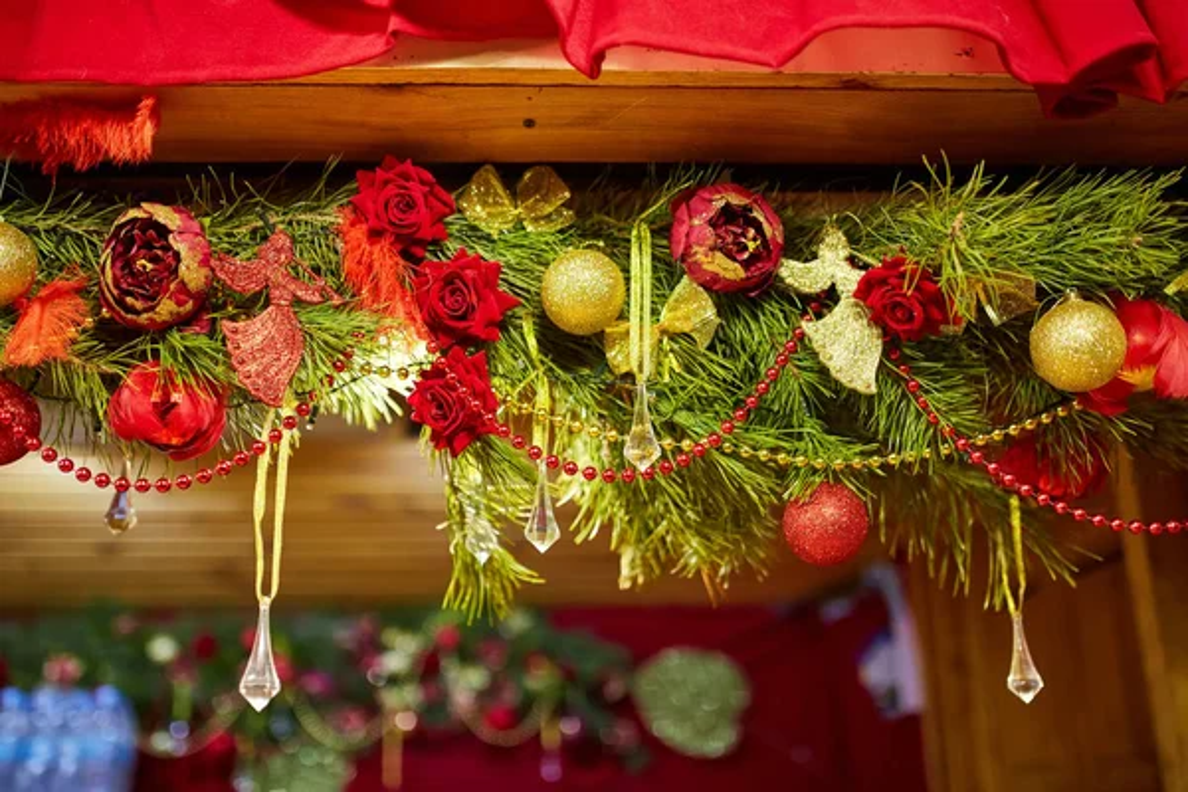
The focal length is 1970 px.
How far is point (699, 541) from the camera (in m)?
1.445
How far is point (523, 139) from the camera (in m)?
1.365
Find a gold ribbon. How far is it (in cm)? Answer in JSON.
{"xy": [519, 208], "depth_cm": 137.5}
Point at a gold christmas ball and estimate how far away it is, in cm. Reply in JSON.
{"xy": [1078, 345], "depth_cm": 129.4}
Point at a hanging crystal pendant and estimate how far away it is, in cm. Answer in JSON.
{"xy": [260, 666], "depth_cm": 125.2}
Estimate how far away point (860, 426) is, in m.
1.389
